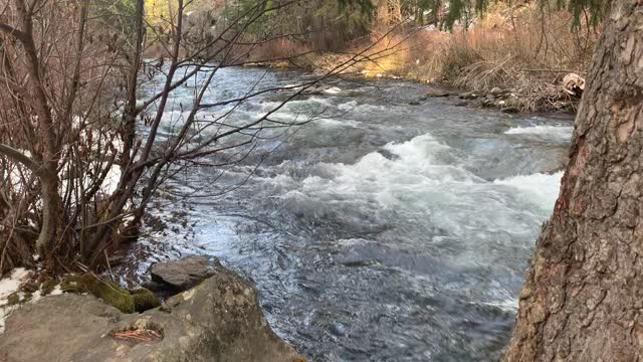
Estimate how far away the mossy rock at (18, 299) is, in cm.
296.5
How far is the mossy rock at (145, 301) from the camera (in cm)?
341.7
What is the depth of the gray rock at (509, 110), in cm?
1051.6
